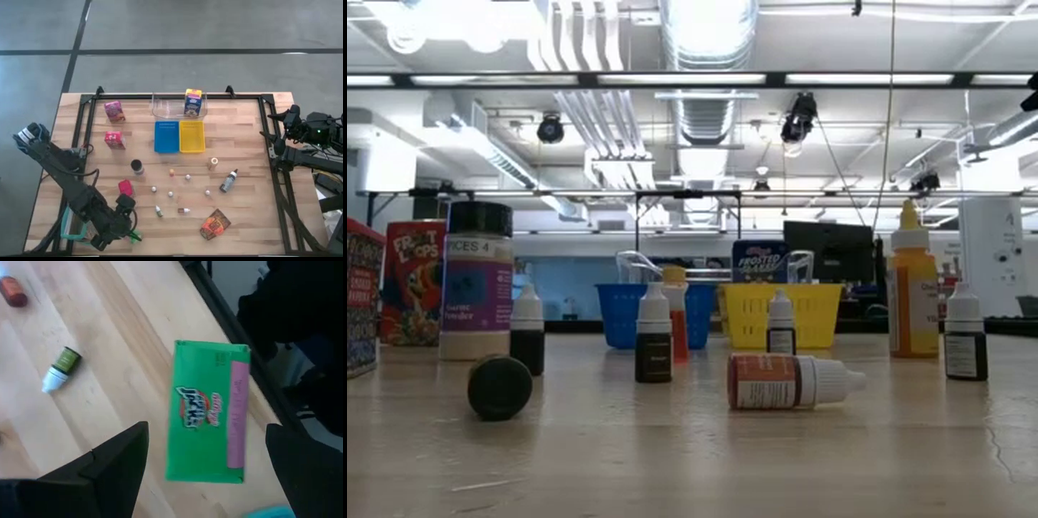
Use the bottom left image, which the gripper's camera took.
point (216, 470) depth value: 113 mm
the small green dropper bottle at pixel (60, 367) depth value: 223 mm
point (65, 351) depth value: 224 mm
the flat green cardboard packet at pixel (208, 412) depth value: 115 mm
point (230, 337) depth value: 247 mm
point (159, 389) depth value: 240 mm
